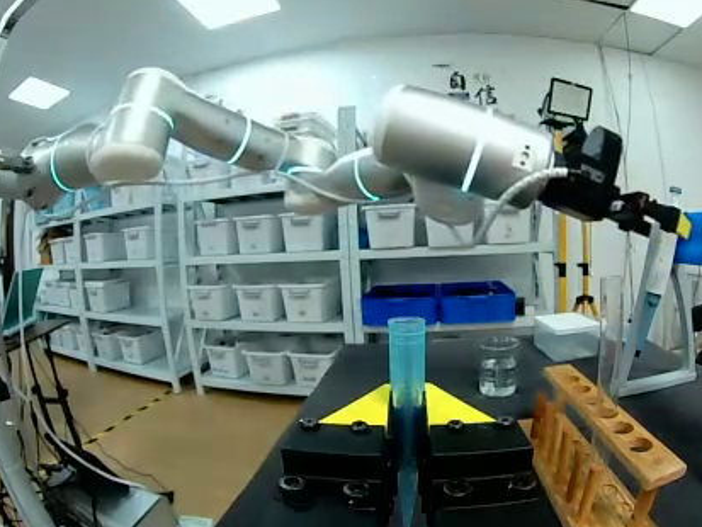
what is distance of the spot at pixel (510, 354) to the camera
0.48 meters
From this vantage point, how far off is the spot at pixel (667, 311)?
1.96 meters
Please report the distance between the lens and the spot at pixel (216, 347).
2.30 meters
